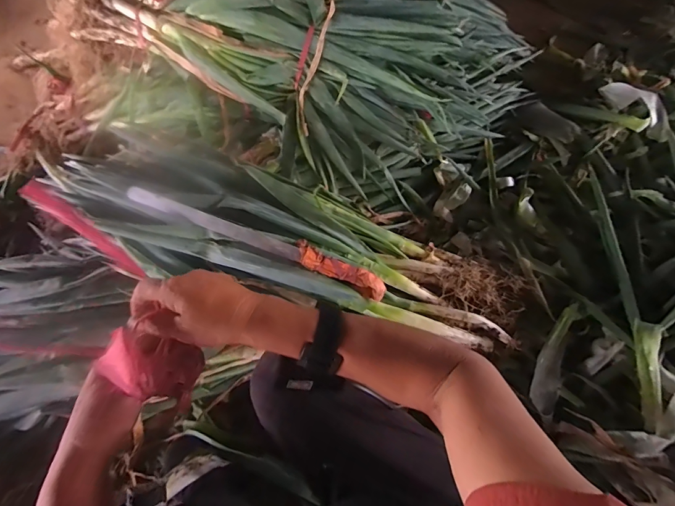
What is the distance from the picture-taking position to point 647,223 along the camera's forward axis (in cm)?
90.3

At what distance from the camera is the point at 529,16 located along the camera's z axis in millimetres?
1410

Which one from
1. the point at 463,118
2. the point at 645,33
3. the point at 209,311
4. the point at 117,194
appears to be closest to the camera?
the point at 209,311

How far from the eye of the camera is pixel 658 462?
644mm

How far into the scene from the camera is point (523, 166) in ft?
3.328

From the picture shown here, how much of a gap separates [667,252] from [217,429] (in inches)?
42.79

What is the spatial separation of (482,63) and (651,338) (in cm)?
79.2

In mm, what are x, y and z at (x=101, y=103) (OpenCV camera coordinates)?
(-629, -400, 995)

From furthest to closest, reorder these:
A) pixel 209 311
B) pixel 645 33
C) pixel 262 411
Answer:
pixel 645 33 > pixel 262 411 > pixel 209 311

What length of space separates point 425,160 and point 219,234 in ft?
1.922

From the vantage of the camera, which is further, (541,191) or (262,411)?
(541,191)

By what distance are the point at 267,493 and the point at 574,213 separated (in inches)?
39.21

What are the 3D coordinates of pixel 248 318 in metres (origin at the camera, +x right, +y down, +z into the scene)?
(-0.077, 0.057, 0.327)

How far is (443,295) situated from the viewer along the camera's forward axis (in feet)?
2.549

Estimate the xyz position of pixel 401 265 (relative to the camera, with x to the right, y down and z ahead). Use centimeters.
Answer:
(14.1, 2.7, 80.1)

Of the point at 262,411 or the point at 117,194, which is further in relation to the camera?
the point at 117,194

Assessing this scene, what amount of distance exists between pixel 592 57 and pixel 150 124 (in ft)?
4.960

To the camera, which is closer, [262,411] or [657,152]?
[262,411]

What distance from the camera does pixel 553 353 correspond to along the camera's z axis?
0.813 metres

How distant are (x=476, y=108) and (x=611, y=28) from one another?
0.914 meters

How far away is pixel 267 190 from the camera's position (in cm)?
76.8

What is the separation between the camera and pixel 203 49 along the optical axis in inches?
31.97

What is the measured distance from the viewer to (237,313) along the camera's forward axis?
1.078 feet
